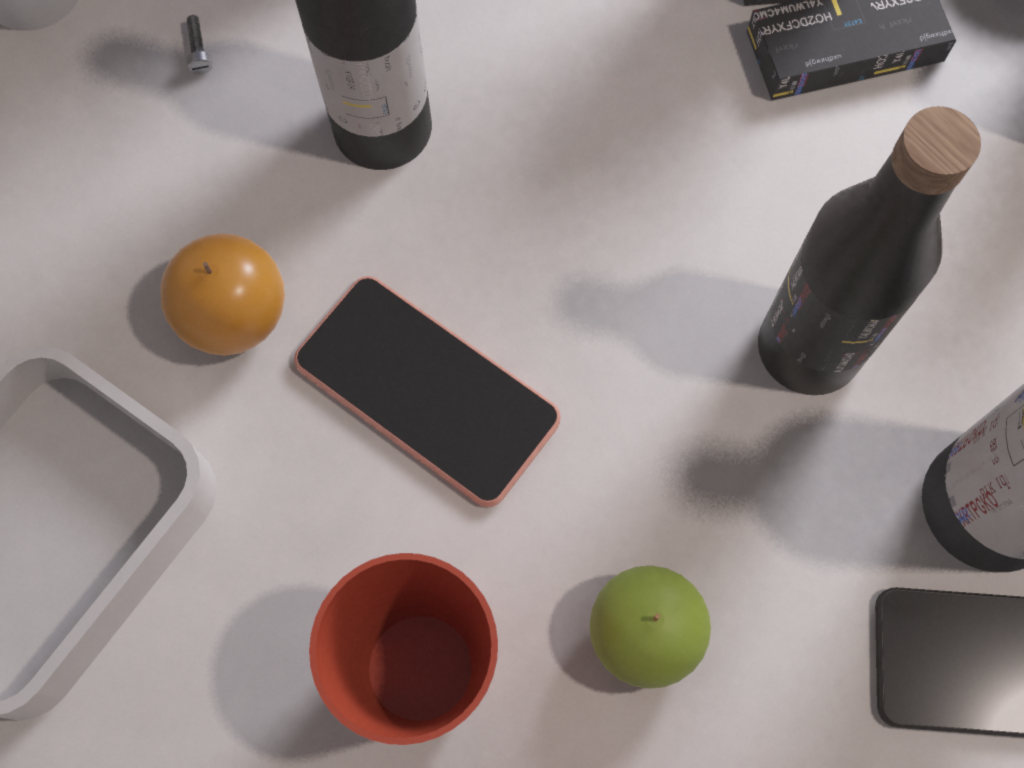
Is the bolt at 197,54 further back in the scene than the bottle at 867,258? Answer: Yes.
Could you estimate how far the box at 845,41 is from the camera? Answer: The camera is 29.0 in from the box at 845,41.
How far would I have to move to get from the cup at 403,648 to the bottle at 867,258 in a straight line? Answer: I'd say 12.0 in.
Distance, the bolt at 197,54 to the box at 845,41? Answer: I'd say 15.3 in.
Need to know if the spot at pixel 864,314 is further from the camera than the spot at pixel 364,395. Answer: No.
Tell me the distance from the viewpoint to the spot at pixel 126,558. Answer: Estimated at 26.1 in.
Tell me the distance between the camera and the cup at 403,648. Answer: Maybe 25.4 in.
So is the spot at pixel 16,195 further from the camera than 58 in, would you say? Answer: No.
